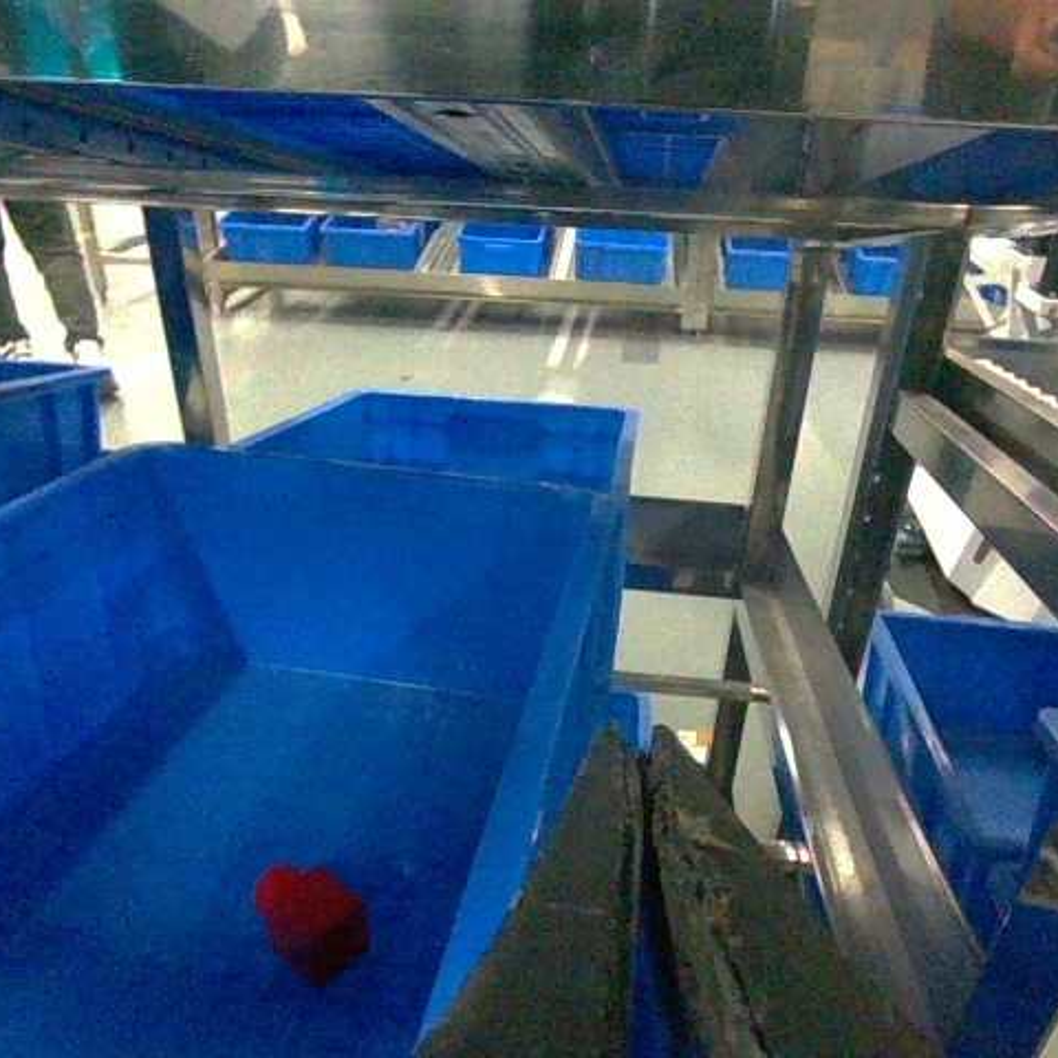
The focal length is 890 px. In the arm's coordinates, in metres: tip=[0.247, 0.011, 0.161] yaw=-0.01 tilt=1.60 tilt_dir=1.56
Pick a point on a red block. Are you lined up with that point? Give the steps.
Red block: at (314, 915)
Spot straight below the gripper: below the image
Gap right in the image ≈ -0.117 m
Gap up in the image ≈ 0.196 m
Image right, in the arm's axes = (cos(yaw), sin(yaw)) = (cos(-0.01), sin(-0.01)) = (1.000, -0.010)
Image up, in the arm's axes = (-sin(yaw), cos(yaw)) = (0.010, 1.000)
Move = gap right × image right + gap up × image up = -0.117 × (1.000, -0.010) + 0.196 × (0.010, 1.000) = (-0.115, 0.197) m
Target = tip + move = (0.247, 0.011) + (-0.115, 0.197) = (0.132, 0.208) m
Length of the move = √((-0.115)² + 0.197²) = 0.228 m
Lined up (within 0.02 m)? 0.228 ≥ 0.02, so no
